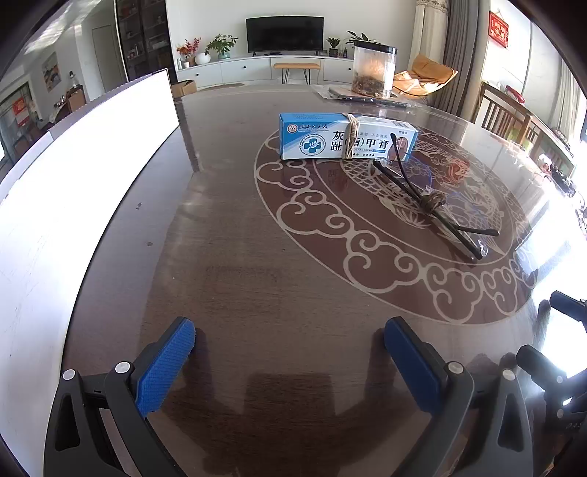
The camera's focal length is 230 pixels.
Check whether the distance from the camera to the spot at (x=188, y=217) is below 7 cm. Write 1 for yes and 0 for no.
0
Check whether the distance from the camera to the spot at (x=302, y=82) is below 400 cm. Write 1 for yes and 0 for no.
1
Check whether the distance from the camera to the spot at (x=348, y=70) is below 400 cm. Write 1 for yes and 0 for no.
1
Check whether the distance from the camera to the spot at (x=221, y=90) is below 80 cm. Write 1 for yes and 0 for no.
1
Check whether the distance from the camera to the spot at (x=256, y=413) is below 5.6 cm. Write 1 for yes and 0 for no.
0
